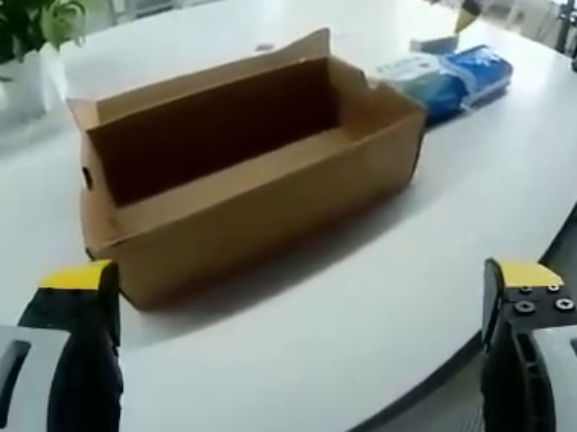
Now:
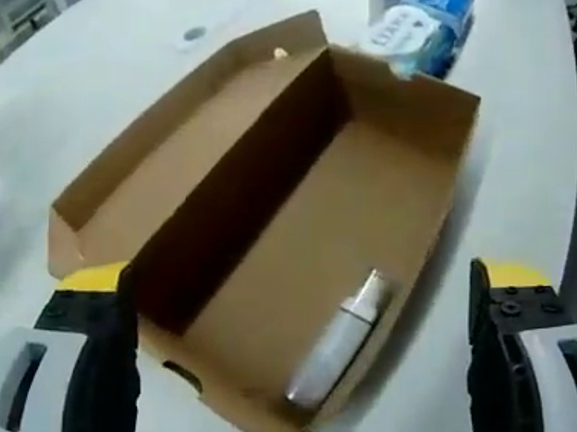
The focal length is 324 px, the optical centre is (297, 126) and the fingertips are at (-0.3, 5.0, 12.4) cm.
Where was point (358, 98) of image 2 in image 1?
[346, 109]
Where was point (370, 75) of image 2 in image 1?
[352, 83]
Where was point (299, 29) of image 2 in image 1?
[314, 42]
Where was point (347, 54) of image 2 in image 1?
[341, 63]
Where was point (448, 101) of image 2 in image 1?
[402, 109]
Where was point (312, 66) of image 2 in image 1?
[309, 63]
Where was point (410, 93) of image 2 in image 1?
[374, 100]
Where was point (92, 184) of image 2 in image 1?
[128, 100]
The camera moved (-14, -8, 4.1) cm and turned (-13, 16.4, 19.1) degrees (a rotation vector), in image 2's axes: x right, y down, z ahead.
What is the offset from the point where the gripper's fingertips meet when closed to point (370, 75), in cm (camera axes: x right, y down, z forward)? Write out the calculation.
In image 1: (352, 83)
Lens distortion: small
Corrected for the turn = (352, 83) rotated by (13, -16.4, -19.1) degrees = (229, 4)
Parallax in x = 229 − 370 = -141 px
Pixels from centre = 229 − 297 = -68 px
Depth = (focal length × move right − pixels from centre × move ahead) / parallax = (324 × (-14) − (-68) × 4.1) / (-141) = (-4536 − (-278.8)) / (-141) = -4257.2 / (-141) = 30.2 cm
Right of the camera ≈ 7.0 cm
Down from the camera ≈ -4.9 cm
From the fingertips = (right, down, depth) − fingertips = (7.0, -4.9, 30.2) − (-0.3, 5.0, 12.4) = (7.3, -9.9, 17.8) cm
Would the fingertips close on that exact spot? no
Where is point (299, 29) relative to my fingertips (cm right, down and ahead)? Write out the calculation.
In image 1: (314, 42)
Lens distortion: small
Corrected for the turn = (314, 42) rotated by (13, -16.4, -19.1) degrees = (172, -32)
Parallax in x = 172 − 299 = -127 px
Pixels from centre = 172 − 297 = -125 px
Depth = (focal length × move right − pixels from centre × move ahead) / parallax = (324 × (-14) − (-125) × 4.1) / (-127) = (-4536 − (-512.5)) / (-127) = -4023.5 / (-127) = 31.7 cm
Right of the camera ≈ 0.2 cm
Down from the camera ≈ -9.8 cm
From the fingertips = (right, down, depth) − fingertips = (0.2, -9.8, 31.7) − (-0.3, 5.0, 12.4) = (0.5, -14.8, 19.3) cm
Would the fingertips close on that exact spot? no
